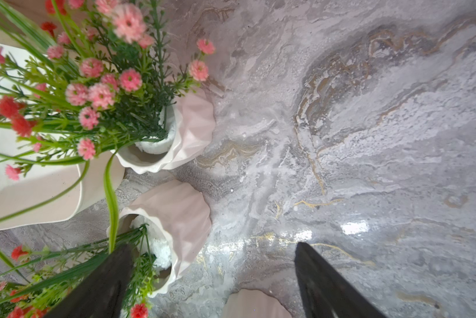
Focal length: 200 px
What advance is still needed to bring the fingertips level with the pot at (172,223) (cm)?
7.2 cm
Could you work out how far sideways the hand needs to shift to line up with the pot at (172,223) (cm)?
left by 3.7 cm
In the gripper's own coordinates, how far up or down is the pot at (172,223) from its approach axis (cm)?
down by 5.8 cm
